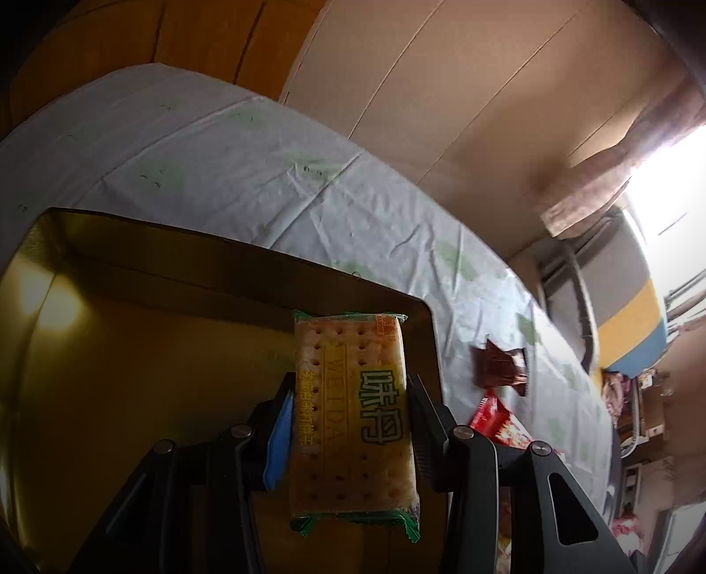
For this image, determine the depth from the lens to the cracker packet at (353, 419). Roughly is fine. roughly 10cm
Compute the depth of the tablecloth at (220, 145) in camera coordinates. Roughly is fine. roughly 22cm
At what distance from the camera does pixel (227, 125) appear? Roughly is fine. roughly 24cm
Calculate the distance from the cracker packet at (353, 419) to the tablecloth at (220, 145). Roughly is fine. roughly 28cm
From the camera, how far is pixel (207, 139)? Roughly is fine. roughly 22cm
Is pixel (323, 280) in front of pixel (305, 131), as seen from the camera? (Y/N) Y
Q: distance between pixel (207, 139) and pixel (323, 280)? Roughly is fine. roughly 22cm
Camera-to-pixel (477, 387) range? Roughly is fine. roughly 22cm
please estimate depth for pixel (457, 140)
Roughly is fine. roughly 91cm
